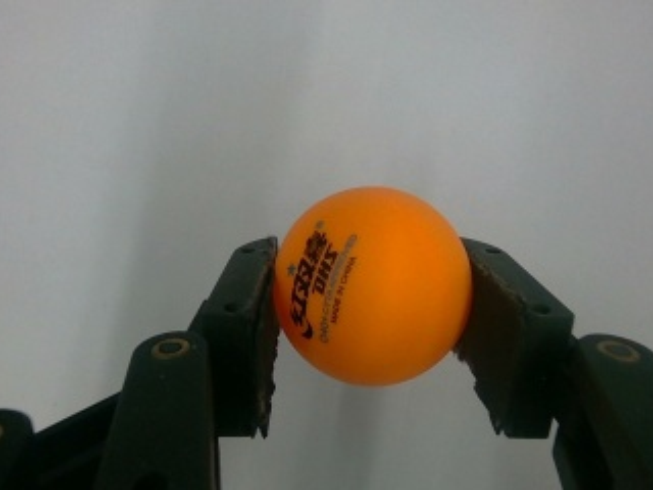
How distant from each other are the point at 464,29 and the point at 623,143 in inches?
2.83

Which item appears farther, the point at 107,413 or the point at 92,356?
the point at 92,356

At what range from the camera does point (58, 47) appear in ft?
0.661

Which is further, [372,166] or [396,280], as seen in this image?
[372,166]

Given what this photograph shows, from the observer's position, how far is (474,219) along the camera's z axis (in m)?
0.163

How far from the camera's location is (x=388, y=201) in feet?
0.266

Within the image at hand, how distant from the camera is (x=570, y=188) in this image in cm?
15.8

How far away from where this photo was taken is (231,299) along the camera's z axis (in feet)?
0.248

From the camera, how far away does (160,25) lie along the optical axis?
0.193 meters

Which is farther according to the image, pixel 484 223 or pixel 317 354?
pixel 484 223

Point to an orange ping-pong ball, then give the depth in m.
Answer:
[370, 284], 0.070 m

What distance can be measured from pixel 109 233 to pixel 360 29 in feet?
0.440

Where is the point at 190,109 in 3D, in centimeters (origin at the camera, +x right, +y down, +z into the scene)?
(-5.7, -5.7, 18.7)

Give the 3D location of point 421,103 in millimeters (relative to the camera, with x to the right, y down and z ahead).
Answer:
(36, -55, 170)

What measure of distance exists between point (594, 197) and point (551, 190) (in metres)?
0.015

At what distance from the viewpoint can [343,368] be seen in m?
0.075

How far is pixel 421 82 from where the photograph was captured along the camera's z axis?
0.561 ft

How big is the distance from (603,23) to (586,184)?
0.061 metres
